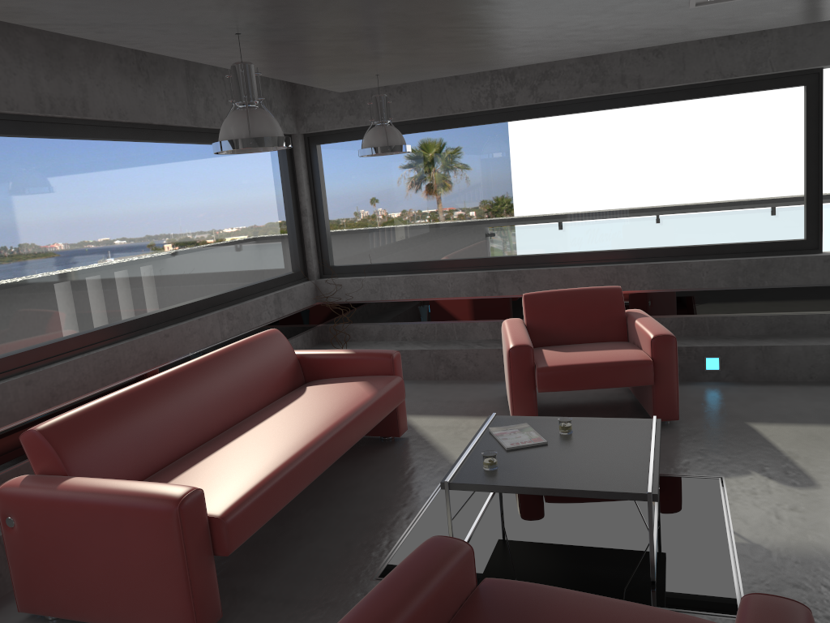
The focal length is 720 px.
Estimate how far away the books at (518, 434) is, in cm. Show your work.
Edges: (489, 428), (546, 443)
True size ~ 32.8 cm
Size in the image = sqrt((546 - 489)**2 + (443 - 428)**2) = 59 px
Distance from the camera = focal length * true size / size in the image = 720 * 32.8 / 59 = 400.3 cm
